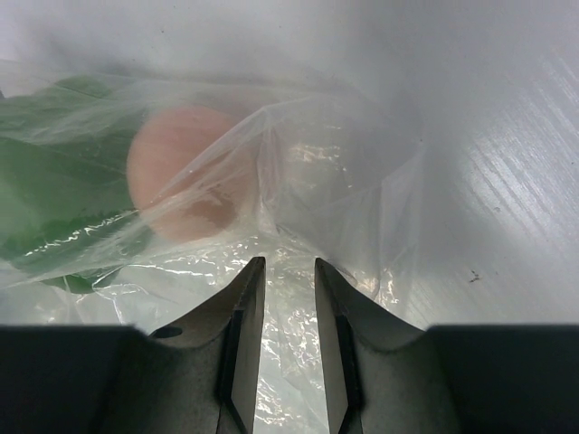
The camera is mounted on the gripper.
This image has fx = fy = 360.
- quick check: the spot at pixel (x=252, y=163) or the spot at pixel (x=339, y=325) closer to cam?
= spot at pixel (x=339, y=325)
